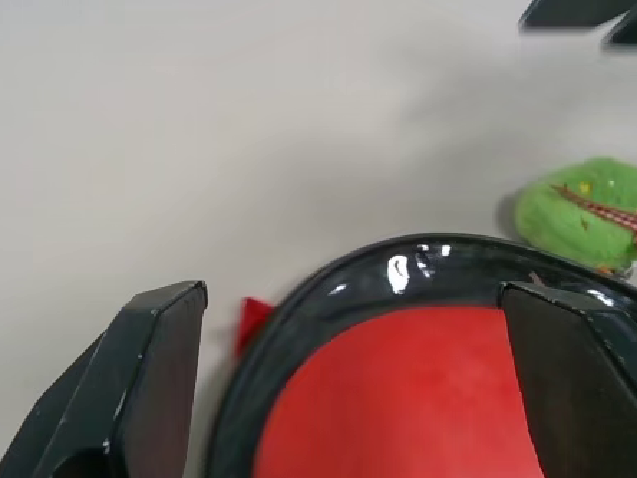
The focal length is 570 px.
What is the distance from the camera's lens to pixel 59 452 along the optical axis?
2.33 inches

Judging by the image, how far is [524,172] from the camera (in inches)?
11.56

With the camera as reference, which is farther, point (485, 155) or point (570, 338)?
point (485, 155)

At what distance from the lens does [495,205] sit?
273 millimetres

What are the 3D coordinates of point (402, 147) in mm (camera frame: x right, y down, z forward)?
(44, -48, 299)

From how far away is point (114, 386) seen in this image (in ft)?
0.215

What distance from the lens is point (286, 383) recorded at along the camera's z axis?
0.576 ft

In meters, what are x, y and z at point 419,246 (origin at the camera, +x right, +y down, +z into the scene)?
(0.039, 0.003, 0.222)

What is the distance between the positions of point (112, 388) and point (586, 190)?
0.792 feet

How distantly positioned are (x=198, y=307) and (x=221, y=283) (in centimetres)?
11.7

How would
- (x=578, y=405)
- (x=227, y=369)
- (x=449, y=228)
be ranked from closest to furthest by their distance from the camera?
(x=578, y=405) → (x=227, y=369) → (x=449, y=228)

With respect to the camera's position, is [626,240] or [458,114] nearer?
[626,240]

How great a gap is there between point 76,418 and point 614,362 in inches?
2.53

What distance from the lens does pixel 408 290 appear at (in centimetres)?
21.5

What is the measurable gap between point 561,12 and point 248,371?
0.174m

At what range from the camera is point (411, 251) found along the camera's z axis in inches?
8.71

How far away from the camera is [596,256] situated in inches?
9.32

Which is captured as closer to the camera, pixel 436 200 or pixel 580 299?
pixel 580 299

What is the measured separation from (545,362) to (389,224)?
0.562 ft

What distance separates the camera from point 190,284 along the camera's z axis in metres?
0.097

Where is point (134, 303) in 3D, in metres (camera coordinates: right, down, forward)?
(-0.027, 0.009, 0.082)

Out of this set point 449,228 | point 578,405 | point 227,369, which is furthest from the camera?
point 449,228

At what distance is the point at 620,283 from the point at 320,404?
0.429 feet
